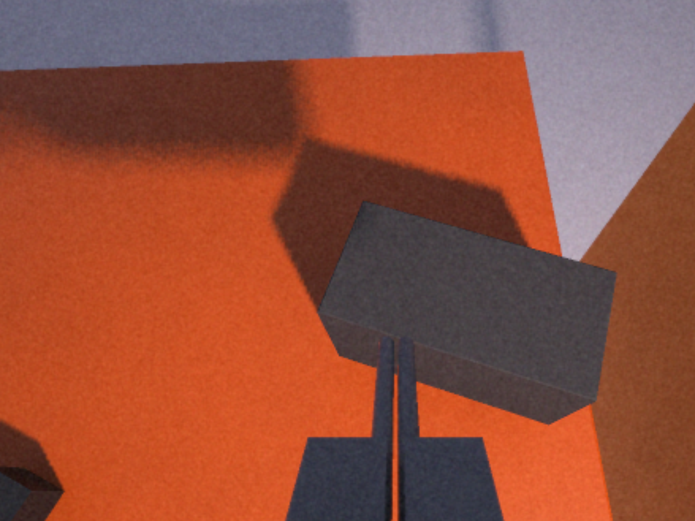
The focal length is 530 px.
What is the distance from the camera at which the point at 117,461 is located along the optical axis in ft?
1.064

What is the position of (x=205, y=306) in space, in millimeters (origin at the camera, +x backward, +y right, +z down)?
(-356, -90, 28)

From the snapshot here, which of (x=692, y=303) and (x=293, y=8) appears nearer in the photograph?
(x=692, y=303)

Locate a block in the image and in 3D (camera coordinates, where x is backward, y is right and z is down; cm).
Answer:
(5,507), at (-29.3, -16.9, 12.2)

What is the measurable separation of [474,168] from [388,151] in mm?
64

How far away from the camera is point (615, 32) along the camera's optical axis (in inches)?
55.45

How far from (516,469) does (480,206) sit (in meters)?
0.169

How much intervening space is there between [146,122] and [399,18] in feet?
4.188

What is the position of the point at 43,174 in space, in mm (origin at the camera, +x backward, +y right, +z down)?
(-411, -219, -64)

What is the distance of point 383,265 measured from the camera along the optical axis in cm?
25.7

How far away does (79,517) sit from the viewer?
31.5 cm

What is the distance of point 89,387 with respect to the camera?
13.52 inches

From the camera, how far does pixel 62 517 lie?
316 mm

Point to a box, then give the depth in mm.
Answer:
(472, 312), 243 mm

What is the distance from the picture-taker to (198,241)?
1.232ft

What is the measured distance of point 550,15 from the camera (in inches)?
57.36

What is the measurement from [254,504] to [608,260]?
1.998 ft
